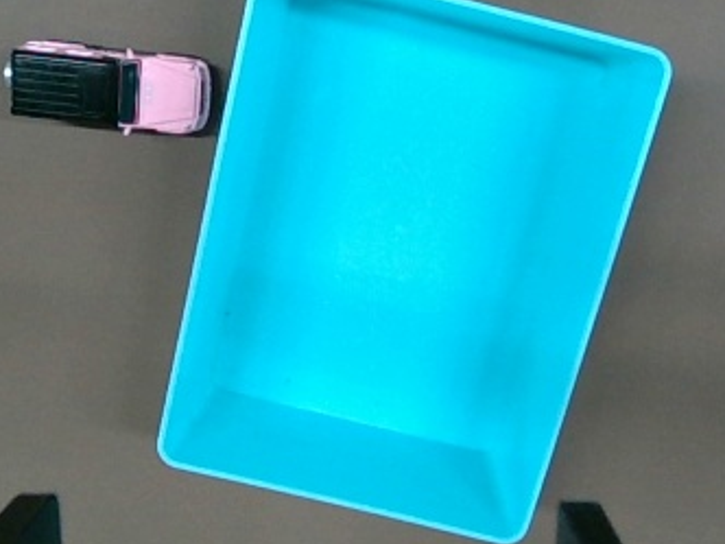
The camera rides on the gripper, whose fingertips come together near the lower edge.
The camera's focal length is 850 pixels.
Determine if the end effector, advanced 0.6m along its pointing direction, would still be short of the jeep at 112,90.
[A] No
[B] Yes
[A] No
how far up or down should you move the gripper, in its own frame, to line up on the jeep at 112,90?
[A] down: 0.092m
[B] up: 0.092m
[B] up: 0.092m
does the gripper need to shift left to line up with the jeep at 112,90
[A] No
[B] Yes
[B] Yes
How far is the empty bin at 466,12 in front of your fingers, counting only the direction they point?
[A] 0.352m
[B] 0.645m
[A] 0.352m
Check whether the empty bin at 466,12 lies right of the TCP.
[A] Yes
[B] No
[A] Yes
